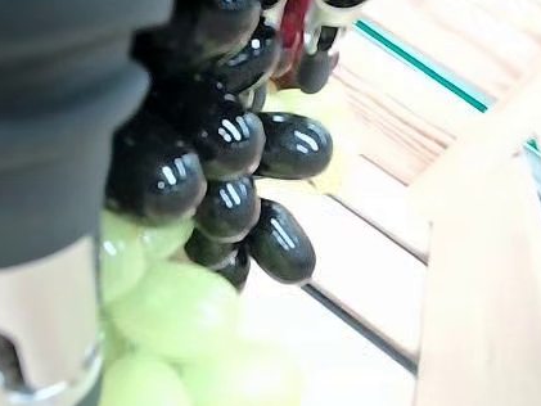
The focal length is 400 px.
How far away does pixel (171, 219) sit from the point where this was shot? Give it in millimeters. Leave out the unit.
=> 87
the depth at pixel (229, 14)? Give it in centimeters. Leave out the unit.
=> 8.0
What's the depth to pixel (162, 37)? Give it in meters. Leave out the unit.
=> 0.082
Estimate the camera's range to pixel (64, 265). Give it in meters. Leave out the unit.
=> 0.059
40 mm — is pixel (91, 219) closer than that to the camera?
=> no
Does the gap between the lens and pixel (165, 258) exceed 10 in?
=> no
